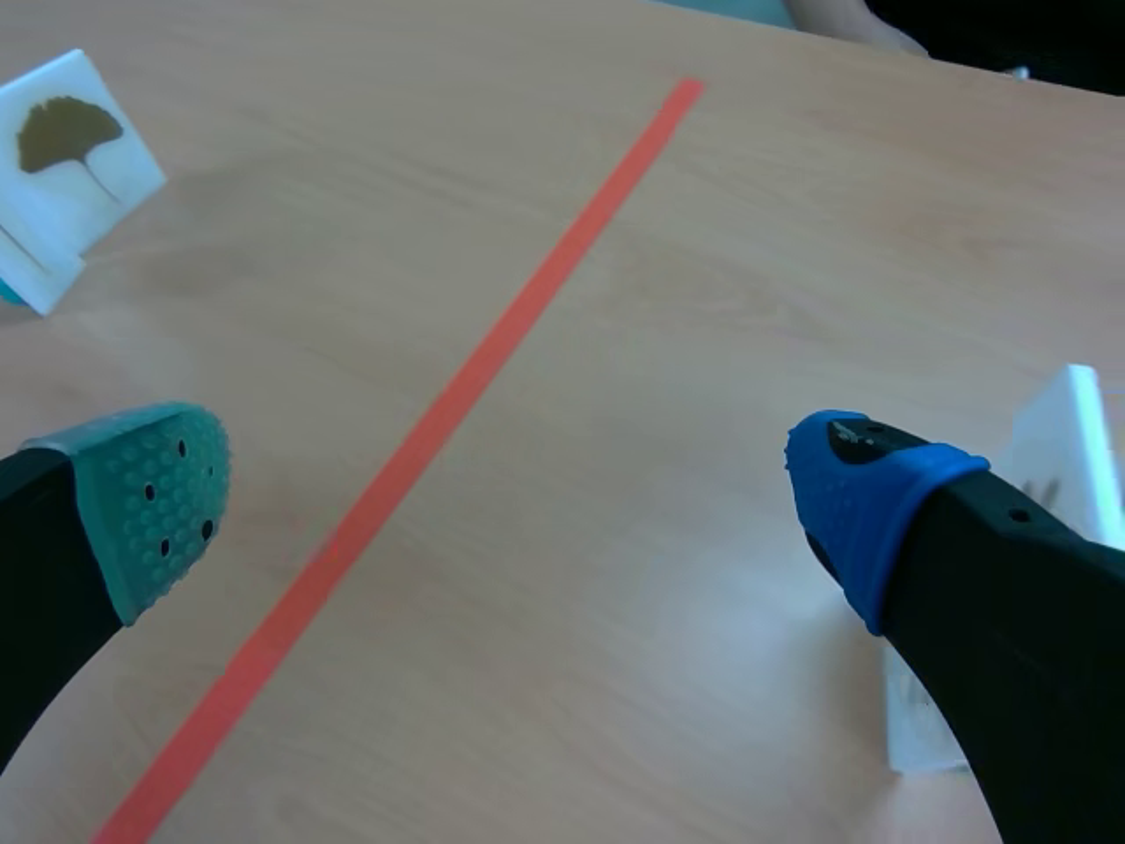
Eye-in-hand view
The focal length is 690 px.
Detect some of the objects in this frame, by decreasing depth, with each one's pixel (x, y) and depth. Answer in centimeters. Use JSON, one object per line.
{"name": "red tape strip", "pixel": [181, 760], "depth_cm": 29.1}
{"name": "white box", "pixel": [1059, 452], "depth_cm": 18.3}

